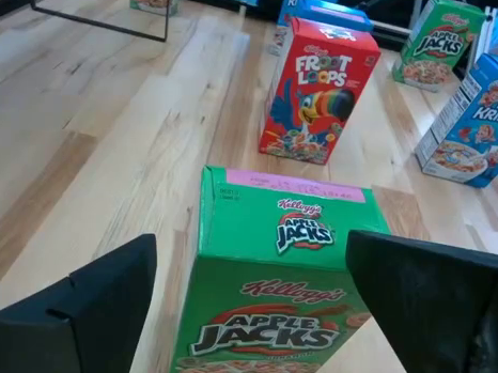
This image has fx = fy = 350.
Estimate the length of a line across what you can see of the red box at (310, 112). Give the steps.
Actual size ≈ 12.5 cm
Opposite edges: (296, 159), (338, 26)
Apparent size = √((338 - 296)² + (159 - 26)²) = 139 px
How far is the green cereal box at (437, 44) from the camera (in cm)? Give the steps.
Actual size ≈ 8.5 cm
Opposite edges: (412, 30), (460, 57)
Apparent size = √((460 - 412)² + (57 - 30)²) = 55 px
Distance from the camera = focal length × actual size / apparent size = 350 × 8.5 / 55 = 54.1 cm
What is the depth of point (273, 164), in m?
0.346
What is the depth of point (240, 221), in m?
0.111
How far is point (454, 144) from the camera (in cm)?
35.9
